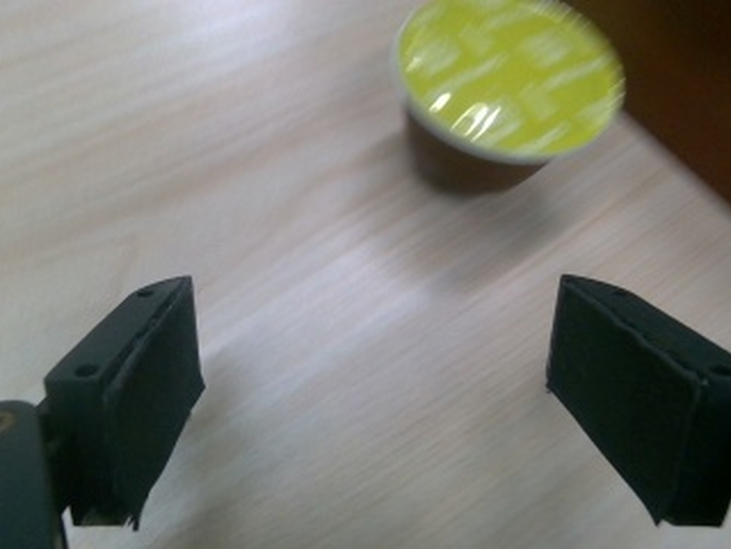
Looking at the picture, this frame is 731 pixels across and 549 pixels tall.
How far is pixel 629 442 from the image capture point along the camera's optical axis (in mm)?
74

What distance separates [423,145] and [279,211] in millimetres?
44

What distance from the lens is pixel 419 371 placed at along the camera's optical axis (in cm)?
12.8

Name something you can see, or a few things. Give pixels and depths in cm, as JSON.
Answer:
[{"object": "yellow-foiled capsule", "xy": [508, 74], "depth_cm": 12.0}]

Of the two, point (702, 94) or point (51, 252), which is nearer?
point (51, 252)

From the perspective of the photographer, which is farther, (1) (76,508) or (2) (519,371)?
(2) (519,371)

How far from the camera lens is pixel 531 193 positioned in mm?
155

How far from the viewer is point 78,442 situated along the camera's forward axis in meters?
0.063

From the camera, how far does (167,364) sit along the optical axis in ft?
0.271

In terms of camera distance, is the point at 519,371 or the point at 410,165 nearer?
the point at 519,371

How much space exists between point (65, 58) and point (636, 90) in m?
0.182

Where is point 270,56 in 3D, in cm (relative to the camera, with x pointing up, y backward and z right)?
(7.3, -16.3, -3.2)

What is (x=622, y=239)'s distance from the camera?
5.98 inches

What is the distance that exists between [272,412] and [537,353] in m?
0.071

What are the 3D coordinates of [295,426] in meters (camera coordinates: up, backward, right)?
(-0.037, -0.118, -0.017)

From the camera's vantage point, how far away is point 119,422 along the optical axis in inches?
2.58

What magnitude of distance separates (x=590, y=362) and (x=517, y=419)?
0.047 metres

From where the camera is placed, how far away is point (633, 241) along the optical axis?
152 mm
